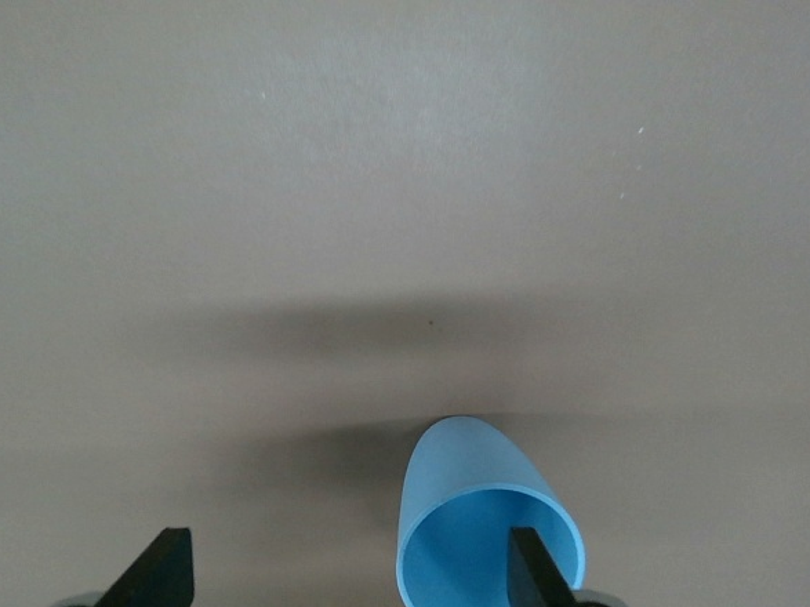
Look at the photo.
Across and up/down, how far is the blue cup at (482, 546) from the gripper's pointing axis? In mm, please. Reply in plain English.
The sideways and vertical offset from the gripper's axis to the blue cup at (482, 546) is 61 mm to the right and 58 mm down.
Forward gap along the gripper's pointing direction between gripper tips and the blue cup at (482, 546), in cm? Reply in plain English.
Projected onto the approach axis, the distance from the fingertips to the blue cup at (482, 546) comes to 11.2 cm.
